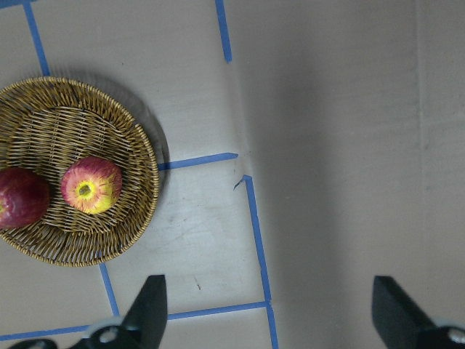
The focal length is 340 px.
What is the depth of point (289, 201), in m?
0.471
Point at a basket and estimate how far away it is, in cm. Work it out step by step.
Position in the image: (59, 121)
Endpoints: (79, 82), (79, 266)
Apparent size = 266 − 82 = 184 px
True size ≈ 24.6 cm
Depth = focal length × true size / apparent size = 340 × 24.6 / 184 = 45.5 cm
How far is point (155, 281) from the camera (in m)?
0.140
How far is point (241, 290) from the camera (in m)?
0.504
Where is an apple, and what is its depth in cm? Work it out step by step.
Position in the image: (92, 181)
Endpoints: (66, 171), (118, 197)
Apparent size = √((118 − 66)² + (197 − 171)²) = 58 px
True size ≈ 6.8 cm
Depth = focal length × true size / apparent size = 340 × 6.8 / 58 = 39.9 cm
